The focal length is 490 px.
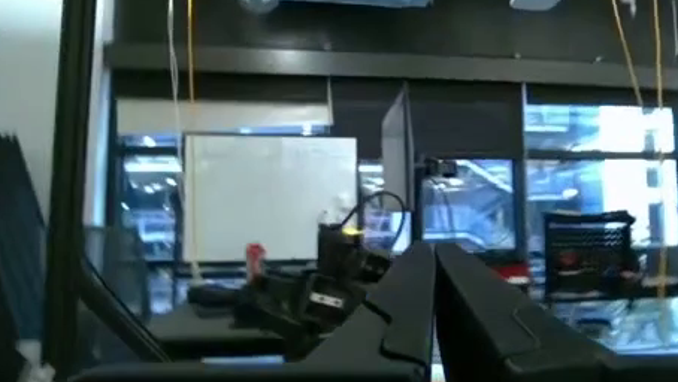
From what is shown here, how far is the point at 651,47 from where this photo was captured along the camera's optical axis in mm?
3657

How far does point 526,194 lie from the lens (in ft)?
11.705

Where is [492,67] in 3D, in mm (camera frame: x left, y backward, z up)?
(-1164, -3569, 936)

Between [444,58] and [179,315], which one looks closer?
[179,315]

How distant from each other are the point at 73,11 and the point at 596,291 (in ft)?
8.092

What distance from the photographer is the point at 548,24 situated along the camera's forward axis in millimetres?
3618

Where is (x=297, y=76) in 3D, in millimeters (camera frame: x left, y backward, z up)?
(287, -3522, 824)

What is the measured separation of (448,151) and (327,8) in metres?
1.382

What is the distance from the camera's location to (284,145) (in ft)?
11.002

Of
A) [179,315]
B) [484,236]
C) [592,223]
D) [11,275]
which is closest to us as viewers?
[179,315]

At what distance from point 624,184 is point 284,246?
265.0cm

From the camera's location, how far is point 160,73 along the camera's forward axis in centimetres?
348.4

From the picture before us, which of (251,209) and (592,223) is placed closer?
(592,223)

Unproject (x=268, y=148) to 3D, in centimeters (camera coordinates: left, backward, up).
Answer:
(47.1, -335.1, 29.1)

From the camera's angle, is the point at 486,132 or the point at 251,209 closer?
the point at 251,209

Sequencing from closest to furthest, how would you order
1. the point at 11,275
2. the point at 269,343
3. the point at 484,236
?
the point at 269,343
the point at 11,275
the point at 484,236

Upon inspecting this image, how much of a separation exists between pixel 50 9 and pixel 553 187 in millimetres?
3607

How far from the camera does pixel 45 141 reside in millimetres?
3081

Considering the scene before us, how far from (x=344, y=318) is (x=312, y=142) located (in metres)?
2.786

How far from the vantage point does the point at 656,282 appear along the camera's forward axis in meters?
2.415

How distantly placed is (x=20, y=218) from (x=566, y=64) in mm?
3791

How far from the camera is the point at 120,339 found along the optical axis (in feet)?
2.500

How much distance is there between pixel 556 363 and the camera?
0.176 ft
